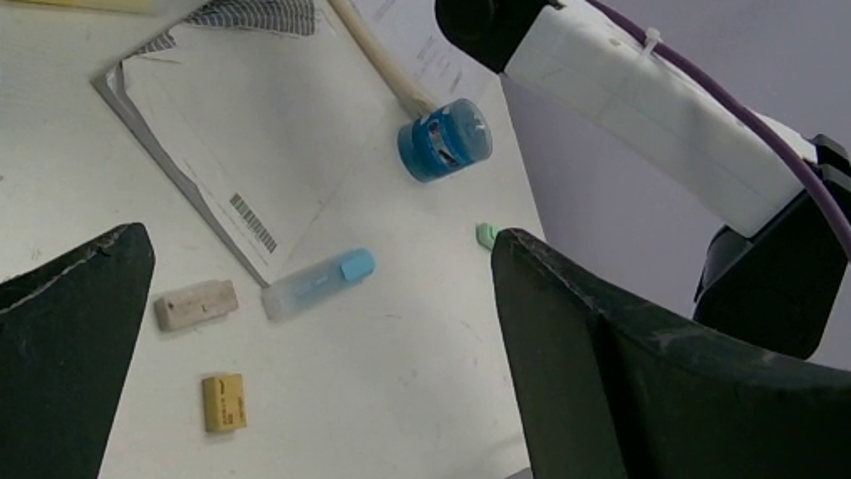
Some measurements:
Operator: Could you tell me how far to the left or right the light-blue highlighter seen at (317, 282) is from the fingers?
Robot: left 1.5cm
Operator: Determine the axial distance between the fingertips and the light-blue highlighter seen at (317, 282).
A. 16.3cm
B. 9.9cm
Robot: A. 16.3cm
